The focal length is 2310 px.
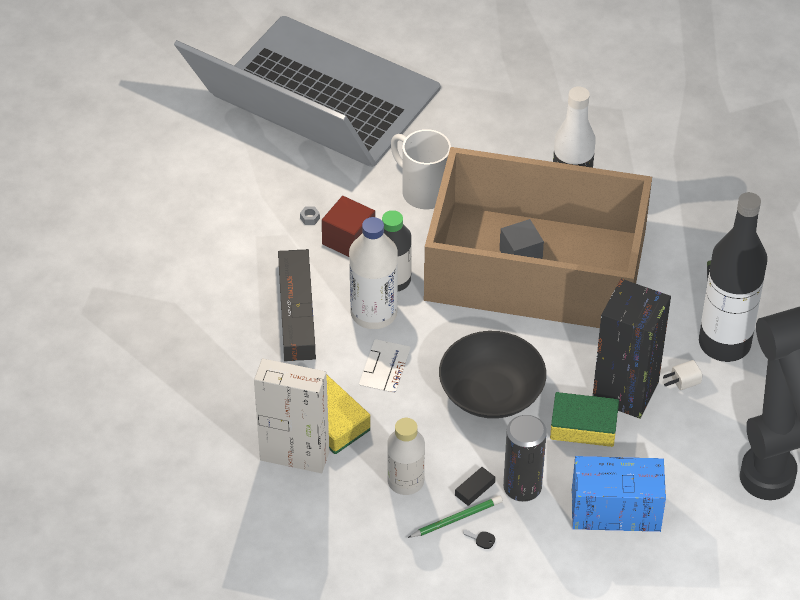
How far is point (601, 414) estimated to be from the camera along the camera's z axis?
319.3cm

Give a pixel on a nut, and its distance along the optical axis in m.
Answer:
(309, 212), 3.475 m

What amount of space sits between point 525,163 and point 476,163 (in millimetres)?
74

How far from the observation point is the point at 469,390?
3261 millimetres

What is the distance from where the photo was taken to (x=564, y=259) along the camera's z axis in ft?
11.218

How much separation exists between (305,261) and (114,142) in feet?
1.346

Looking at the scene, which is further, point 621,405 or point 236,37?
point 236,37

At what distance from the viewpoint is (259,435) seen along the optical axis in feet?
10.304

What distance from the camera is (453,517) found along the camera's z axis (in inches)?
122.62

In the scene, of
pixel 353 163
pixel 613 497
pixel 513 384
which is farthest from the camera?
pixel 353 163

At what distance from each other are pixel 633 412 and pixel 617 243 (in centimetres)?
32.1

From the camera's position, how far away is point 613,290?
10.727 ft

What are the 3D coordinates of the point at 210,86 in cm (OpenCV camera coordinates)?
(-29.5, -33.3, 359.5)

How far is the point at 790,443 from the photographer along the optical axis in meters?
3.064

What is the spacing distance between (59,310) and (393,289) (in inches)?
19.37

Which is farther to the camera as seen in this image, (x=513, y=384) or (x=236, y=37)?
(x=236, y=37)

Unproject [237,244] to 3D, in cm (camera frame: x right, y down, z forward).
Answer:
(-24.2, -8.3, 344.1)

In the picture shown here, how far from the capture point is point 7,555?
308.6cm

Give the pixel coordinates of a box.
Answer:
[292,415]
